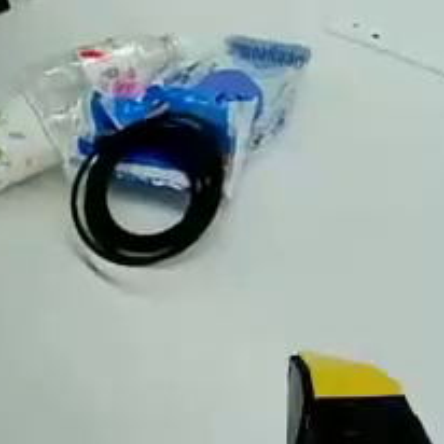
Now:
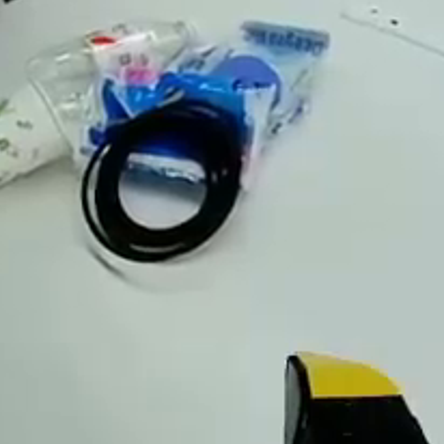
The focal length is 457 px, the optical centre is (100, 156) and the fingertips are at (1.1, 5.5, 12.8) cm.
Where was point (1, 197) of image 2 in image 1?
out of view
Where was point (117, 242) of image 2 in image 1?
[106, 248]
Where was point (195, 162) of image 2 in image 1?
[180, 172]
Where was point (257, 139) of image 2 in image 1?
[239, 149]
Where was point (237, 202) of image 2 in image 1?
[220, 209]
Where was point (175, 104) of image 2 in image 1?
[161, 116]
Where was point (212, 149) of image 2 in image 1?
[196, 159]
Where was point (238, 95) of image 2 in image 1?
[221, 108]
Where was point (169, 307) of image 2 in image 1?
[159, 310]
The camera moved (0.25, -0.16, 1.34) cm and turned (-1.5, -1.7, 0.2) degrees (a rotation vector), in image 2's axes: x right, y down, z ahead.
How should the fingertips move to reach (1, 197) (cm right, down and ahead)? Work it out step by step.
In image 1: out of view, so can't triangulate
Depth by eye: about 36.3 cm
Right of the camera: about -8.1 cm
Down from the camera: about 3.3 cm
Offset = (right, down, depth) - fingertips = (-8.1, 3.3, 36.3) - (1.1, 5.5, 12.8) = (-9.2, -2.2, 23.5) cm
If I closed now, would that point be between the fingertips? no
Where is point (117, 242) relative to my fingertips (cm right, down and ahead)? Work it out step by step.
In image 1: (106, 248)
Lens distortion: small
Corrected for the turn = (106, 248) rotated by (1.5, 1.7, -0.2) degrees = (120, 236)
Parallax in y = 236 - 242 = -6 px, too small to triangulate
Depth by eye: about 29.5 cm
Right of the camera = (x - centre x) * depth / focal length = (117 - 100) * 29.5 / 457 = 1.1 cm
Down from the camera = (y - centre y) * depth / focal length = (242 - 156) * 29.5 / 457 = 5.6 cm
Offset = (right, down, depth) - fingertips = (1.1, 5.6, 29.5) - (1.1, 5.5, 12.8) = (0.0, 0.1, 16.7) cm
If I closed now, would that point be between the fingertips? no
